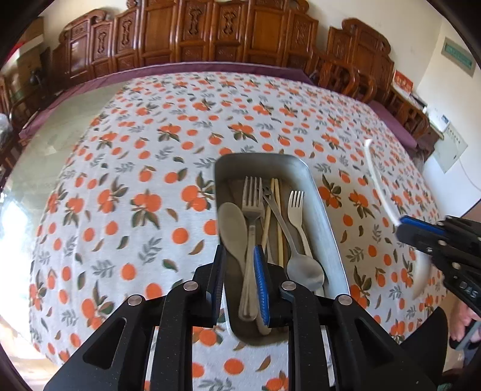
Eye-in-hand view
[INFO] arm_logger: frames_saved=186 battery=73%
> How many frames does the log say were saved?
The log says 186 frames were saved.
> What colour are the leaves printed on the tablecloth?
Grey
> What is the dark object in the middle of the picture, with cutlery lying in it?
A plastic bin
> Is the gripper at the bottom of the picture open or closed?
Open
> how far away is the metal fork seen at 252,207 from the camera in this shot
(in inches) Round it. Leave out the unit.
10
